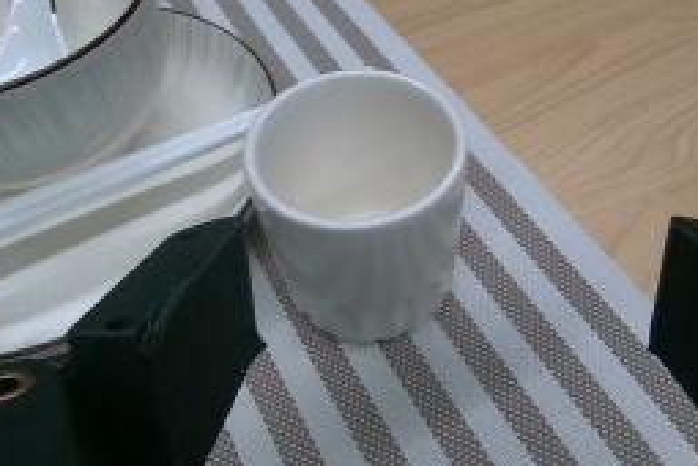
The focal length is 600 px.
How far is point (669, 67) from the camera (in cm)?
29.2
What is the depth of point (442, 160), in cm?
18.7
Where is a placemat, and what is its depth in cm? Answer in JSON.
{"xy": [472, 461], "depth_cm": 18.6}
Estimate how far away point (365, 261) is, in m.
0.164
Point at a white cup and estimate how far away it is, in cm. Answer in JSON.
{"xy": [357, 143], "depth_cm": 20.3}
